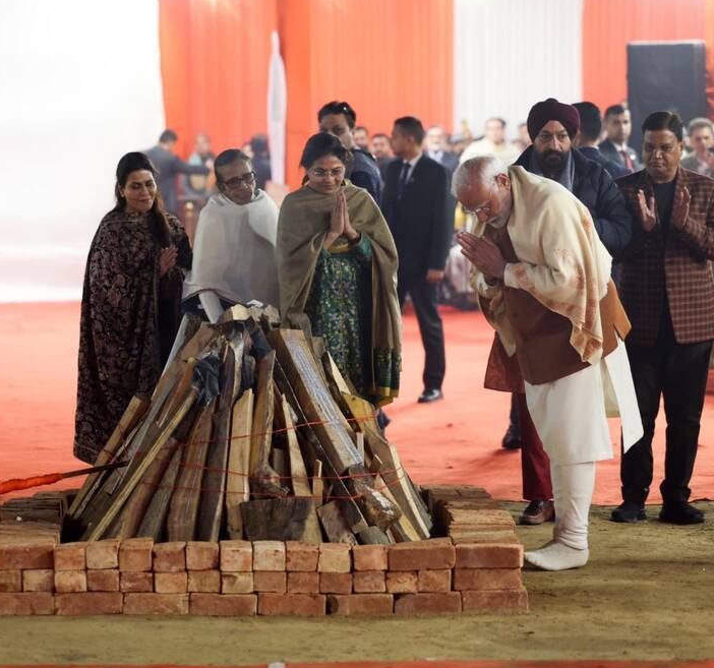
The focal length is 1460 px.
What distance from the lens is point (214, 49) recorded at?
17.0m

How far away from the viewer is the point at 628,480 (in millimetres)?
6338

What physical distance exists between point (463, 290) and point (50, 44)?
214 inches

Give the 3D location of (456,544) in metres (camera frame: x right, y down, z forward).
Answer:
(0.34, 0.71, 4.95)

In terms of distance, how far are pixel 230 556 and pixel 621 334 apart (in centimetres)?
176

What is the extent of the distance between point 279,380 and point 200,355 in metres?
0.31

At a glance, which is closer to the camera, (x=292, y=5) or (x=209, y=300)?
(x=209, y=300)

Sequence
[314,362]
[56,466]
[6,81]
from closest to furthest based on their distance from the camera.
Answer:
[314,362]
[56,466]
[6,81]

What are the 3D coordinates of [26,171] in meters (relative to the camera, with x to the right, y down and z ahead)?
(-3.74, -1.85, 16.56)

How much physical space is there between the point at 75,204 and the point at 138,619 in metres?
12.5

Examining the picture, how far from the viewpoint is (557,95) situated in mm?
16638

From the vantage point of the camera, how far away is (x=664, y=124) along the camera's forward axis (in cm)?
612

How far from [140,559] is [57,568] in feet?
0.92

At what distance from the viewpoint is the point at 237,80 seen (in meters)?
17.0

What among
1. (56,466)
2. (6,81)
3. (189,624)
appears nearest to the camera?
(189,624)

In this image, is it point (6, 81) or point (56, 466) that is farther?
point (6, 81)

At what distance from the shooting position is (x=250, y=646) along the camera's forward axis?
4.49m

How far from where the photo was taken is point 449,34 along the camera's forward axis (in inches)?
665

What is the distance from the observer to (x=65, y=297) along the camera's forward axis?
16934 millimetres

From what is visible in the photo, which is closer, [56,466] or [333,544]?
[333,544]

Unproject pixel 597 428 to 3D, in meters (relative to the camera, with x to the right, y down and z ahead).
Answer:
(0.89, 0.35, 5.43)

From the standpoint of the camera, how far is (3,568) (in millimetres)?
4876

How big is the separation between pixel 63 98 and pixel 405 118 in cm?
773
